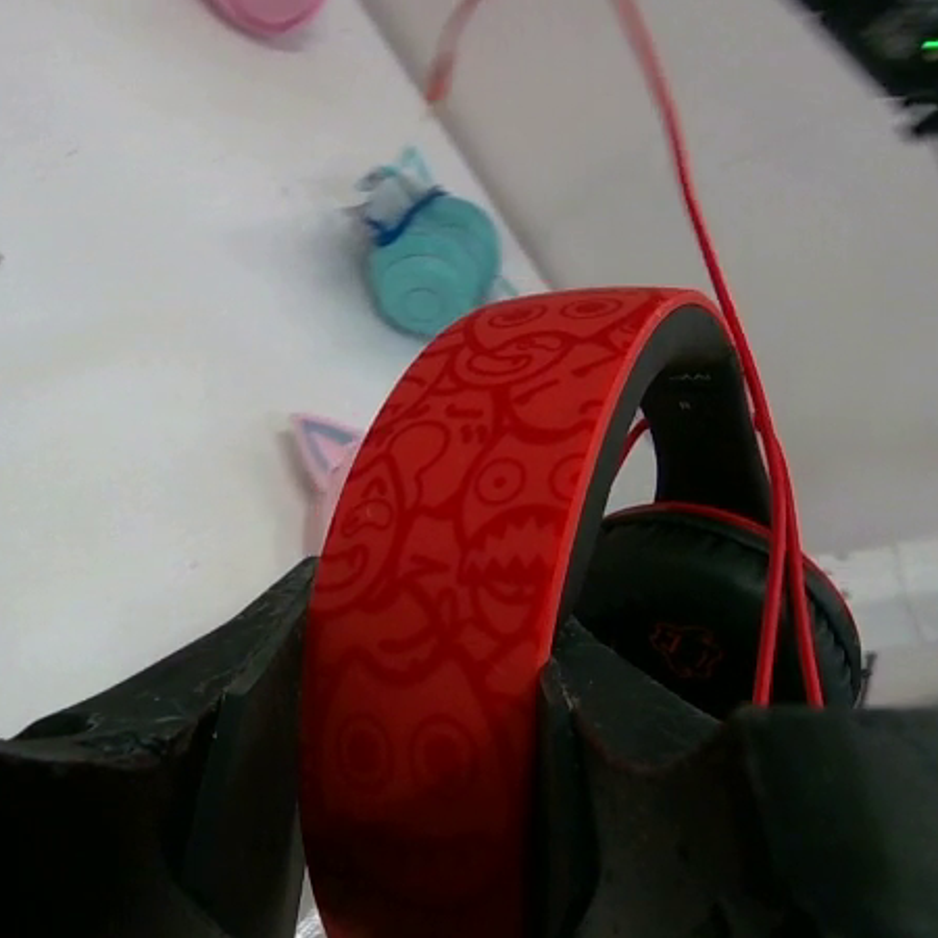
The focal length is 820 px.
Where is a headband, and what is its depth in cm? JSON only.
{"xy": [463, 530], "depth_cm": 10.5}
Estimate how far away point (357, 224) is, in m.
0.665
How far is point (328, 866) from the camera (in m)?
0.104
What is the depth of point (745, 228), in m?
0.746
